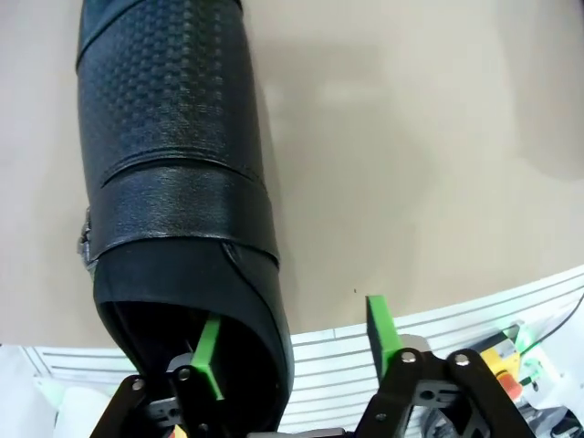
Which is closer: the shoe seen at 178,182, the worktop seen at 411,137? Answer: the shoe
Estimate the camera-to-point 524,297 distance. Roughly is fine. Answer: ~41 cm
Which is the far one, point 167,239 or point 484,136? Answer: point 484,136
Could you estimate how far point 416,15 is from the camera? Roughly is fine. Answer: ~15 cm
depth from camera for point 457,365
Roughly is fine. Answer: ~9 cm
